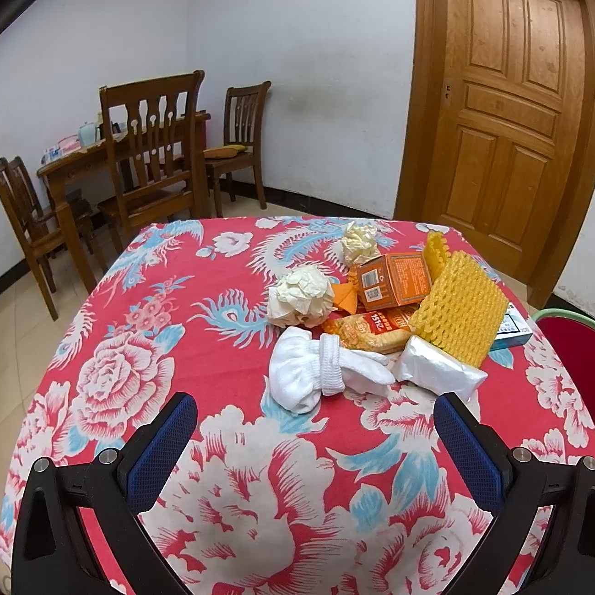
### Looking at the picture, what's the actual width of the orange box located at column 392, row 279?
1.7 inches

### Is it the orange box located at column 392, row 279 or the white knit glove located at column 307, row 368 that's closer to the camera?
the white knit glove

